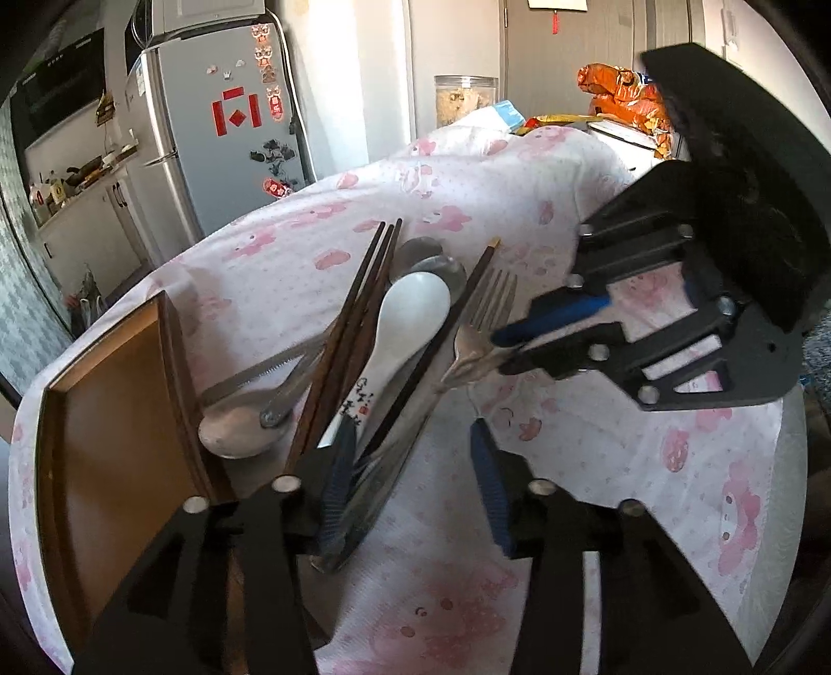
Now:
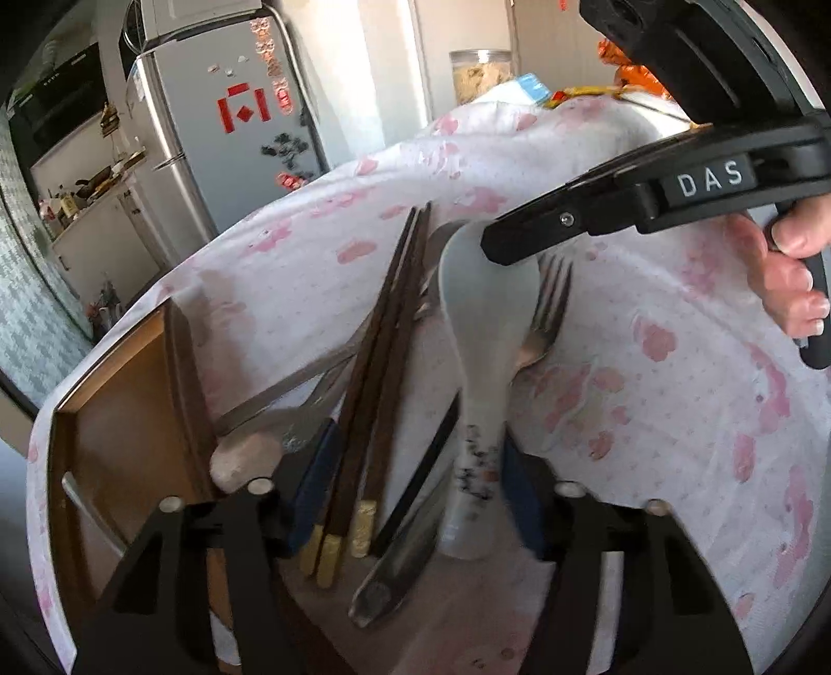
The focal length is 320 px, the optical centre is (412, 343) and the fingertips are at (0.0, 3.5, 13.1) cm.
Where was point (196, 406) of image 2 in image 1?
[186, 387]
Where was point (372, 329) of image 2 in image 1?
[338, 328]
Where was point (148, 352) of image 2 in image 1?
[140, 339]
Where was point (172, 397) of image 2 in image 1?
[166, 375]
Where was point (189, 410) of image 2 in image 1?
[180, 387]
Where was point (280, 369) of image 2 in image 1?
[259, 357]
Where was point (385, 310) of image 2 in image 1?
[350, 313]
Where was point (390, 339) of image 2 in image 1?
[354, 336]
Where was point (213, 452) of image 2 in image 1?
[200, 423]
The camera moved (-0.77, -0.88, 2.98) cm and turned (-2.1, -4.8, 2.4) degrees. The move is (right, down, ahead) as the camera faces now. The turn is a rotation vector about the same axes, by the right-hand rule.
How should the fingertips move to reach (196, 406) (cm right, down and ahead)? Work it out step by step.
Match in image 1: (186, 387)
Lens distortion: too large to triangulate
Depth by eye ≈ 14.2 cm
Right of the camera ≈ -11.7 cm
Down from the camera ≈ 3.4 cm
From the fingertips = (right, down, depth) − fingertips = (-11.7, 3.4, 14.2) − (0.0, 3.5, 13.1) = (-11.7, -0.1, 1.1) cm
Between the fingers? no
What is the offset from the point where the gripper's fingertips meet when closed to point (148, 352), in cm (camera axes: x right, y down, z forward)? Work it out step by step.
Match in image 1: (140, 339)
Lens distortion: too large to triangulate
Depth by eye ≈ 18.4 cm
Right of the camera ≈ -20.4 cm
Down from the camera ≈ 0.7 cm
From the fingertips = (right, down, depth) − fingertips = (-20.4, 0.7, 18.4) − (0.0, 3.5, 13.1) = (-20.4, -2.8, 5.3) cm
Between the fingers? no
